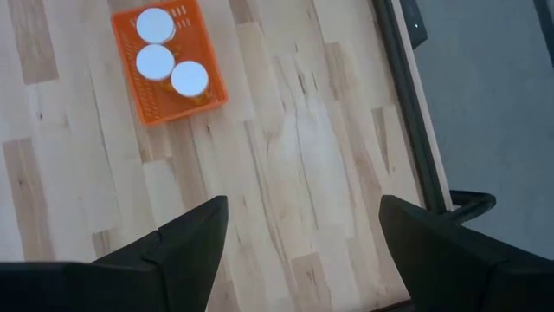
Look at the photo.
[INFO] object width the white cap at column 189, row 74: 4.4cm.
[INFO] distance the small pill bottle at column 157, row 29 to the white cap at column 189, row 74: 7.0cm.
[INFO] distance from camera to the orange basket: 41.1cm.
